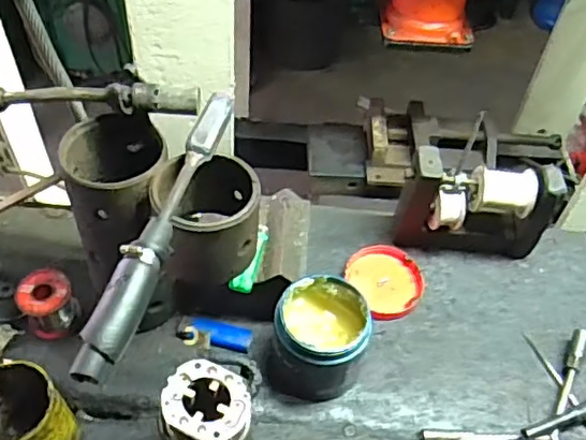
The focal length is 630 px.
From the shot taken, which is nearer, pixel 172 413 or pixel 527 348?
pixel 172 413

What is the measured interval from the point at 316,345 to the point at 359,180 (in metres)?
0.526

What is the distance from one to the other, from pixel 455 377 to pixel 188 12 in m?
0.521

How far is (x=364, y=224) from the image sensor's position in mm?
804

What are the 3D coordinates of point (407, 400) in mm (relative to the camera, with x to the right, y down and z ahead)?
(120, 190, 656)

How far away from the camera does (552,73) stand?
1196 millimetres

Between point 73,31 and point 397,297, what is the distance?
187.4 cm

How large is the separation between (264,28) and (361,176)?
1.601 m

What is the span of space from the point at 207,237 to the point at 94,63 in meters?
1.894

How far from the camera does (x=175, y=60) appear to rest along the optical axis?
0.805 m

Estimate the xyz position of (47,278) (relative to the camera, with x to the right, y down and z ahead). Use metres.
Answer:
(-0.259, 0.062, 0.661)

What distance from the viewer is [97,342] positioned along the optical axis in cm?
40.7

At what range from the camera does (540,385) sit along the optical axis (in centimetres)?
67.4

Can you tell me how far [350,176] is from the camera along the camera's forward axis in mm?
1088

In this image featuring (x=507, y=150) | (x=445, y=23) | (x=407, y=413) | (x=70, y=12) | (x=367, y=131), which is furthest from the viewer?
(x=70, y=12)

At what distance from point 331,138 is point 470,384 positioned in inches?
23.47

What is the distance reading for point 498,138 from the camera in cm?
112.2

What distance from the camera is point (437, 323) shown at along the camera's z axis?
2.356ft

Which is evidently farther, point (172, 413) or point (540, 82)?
point (540, 82)

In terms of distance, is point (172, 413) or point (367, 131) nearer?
point (172, 413)

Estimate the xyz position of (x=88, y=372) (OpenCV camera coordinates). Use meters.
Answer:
(-0.131, 0.098, 0.401)

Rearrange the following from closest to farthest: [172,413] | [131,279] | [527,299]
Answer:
[131,279] → [172,413] → [527,299]

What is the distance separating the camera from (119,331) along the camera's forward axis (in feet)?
1.363
